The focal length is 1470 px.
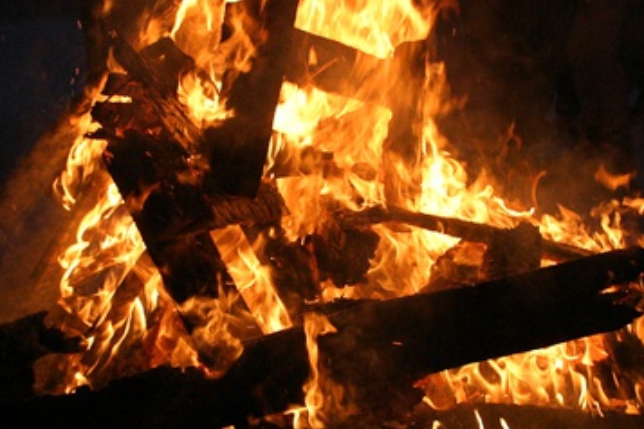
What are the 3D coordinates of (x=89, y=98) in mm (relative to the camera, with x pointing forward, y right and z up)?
(5042, -796, 398)

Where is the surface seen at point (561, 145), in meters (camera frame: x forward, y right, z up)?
(10.77, 1.77, 0.51)

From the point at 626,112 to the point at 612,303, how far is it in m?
5.13

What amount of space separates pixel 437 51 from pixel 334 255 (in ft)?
14.1

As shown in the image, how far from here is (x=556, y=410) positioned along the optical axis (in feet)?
14.3

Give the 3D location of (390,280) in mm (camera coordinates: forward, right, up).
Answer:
(4950, 232, -223)

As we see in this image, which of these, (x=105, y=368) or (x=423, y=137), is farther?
(x=423, y=137)

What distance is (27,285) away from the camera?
5309 mm

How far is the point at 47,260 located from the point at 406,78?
1451mm

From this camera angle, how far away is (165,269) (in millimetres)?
4278

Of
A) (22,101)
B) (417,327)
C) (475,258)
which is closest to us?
(417,327)

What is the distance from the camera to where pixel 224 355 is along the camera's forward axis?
13.7ft

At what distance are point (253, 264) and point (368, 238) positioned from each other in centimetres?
42

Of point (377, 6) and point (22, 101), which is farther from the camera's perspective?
point (22, 101)

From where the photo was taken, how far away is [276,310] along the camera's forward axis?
457cm

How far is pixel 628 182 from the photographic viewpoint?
898cm

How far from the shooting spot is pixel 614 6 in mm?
8848

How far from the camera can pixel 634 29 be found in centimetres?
1104

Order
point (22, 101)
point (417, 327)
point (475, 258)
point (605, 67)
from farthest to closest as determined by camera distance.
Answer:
1. point (22, 101)
2. point (605, 67)
3. point (475, 258)
4. point (417, 327)

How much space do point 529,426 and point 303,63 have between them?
1.50 metres

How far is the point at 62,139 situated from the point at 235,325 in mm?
1379

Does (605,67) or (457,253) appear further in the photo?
(605,67)

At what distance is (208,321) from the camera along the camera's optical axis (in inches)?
167
